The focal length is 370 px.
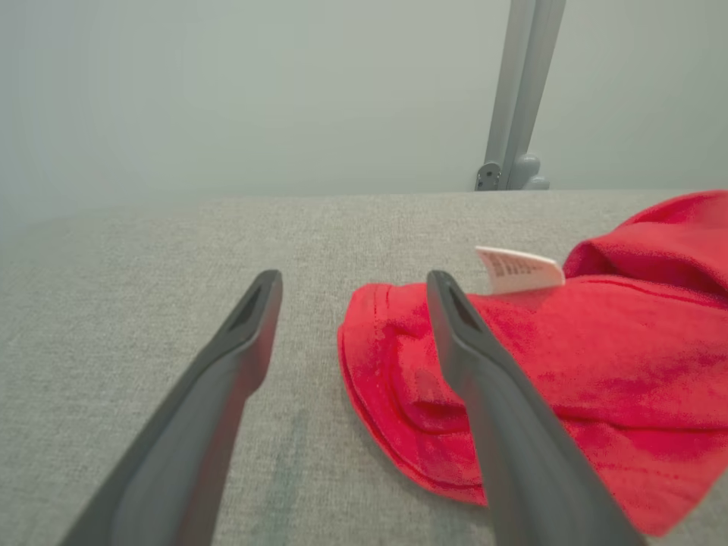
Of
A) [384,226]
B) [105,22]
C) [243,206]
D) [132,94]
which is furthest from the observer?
[132,94]

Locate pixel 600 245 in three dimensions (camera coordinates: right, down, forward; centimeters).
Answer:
(9.5, -1.1, 15.3)

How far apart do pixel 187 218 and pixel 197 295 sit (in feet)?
0.334

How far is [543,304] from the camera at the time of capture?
5.67 inches

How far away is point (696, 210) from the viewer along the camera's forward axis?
0.547 feet

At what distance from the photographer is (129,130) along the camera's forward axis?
21.19 inches

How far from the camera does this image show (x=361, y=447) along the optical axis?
14.4 centimetres

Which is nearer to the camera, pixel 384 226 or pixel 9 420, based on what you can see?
pixel 9 420

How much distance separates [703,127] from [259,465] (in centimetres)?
74.4

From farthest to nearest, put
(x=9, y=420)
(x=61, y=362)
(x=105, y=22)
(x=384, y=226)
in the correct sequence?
(x=105, y=22) > (x=384, y=226) > (x=61, y=362) > (x=9, y=420)

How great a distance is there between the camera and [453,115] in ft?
1.753

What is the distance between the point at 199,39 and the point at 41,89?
10.51 inches

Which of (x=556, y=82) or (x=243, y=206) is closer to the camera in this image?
(x=243, y=206)

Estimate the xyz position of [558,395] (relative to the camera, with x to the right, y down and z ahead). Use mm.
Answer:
(67, 42, 131)

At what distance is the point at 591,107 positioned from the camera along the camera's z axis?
0.536 meters

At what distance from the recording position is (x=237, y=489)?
0.436 feet

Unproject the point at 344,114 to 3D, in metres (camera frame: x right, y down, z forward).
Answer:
(-0.028, -0.232, 0.530)

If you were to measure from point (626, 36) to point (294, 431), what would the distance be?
2.029ft

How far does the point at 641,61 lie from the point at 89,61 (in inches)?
29.87

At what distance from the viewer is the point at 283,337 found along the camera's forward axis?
0.184m

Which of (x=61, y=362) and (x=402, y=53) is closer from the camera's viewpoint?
(x=61, y=362)

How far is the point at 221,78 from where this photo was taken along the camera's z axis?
49.3 cm

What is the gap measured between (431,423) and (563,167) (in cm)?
59.5
